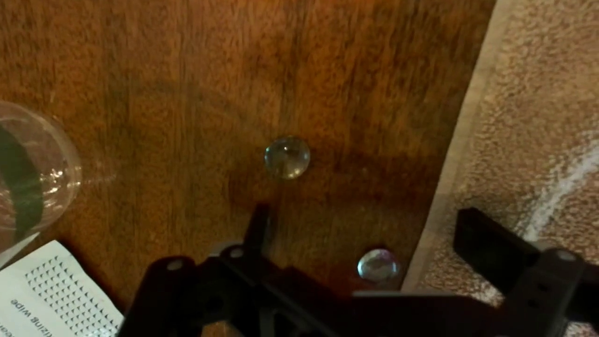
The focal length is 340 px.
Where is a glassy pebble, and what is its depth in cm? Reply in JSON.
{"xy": [378, 265], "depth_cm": 16.4}
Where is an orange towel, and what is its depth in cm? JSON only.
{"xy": [538, 93], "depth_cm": 13.6}
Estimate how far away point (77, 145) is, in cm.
15.0
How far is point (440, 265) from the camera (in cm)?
15.9
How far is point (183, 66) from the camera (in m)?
0.139
